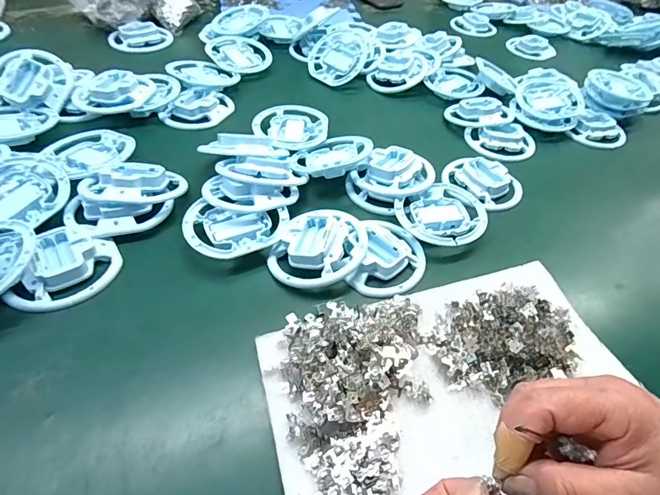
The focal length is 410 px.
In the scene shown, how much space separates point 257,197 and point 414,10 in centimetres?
81.5

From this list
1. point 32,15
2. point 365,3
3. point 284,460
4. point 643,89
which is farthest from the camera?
point 365,3

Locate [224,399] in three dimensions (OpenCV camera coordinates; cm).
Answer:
(-8.2, 12.1, 33.2)

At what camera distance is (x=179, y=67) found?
66.4 cm

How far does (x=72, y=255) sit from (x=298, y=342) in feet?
0.79

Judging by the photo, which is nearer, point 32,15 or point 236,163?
point 236,163

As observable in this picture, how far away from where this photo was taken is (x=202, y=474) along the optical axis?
0.30 metres

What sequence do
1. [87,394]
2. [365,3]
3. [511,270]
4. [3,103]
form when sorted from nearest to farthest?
[87,394]
[511,270]
[3,103]
[365,3]

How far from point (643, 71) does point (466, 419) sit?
0.81 metres

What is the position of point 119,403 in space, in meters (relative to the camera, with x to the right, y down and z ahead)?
(-0.161, 0.120, 0.332)

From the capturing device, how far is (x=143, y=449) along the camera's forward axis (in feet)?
1.02

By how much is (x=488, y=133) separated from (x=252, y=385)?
1.625 feet

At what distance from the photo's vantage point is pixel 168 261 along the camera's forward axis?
0.43 meters

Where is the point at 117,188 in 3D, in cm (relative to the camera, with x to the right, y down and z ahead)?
(-21.7, -6.1, 44.3)

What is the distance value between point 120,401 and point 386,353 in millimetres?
210

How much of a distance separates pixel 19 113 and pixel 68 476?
19.72 inches

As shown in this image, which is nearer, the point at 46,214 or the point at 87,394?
the point at 87,394

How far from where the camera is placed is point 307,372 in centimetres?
32.2

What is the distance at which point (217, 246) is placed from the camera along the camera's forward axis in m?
0.43

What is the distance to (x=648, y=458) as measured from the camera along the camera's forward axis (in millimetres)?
184

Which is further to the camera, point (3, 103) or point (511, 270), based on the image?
point (3, 103)

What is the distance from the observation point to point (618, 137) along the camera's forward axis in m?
0.63

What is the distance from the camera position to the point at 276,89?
70.9 cm
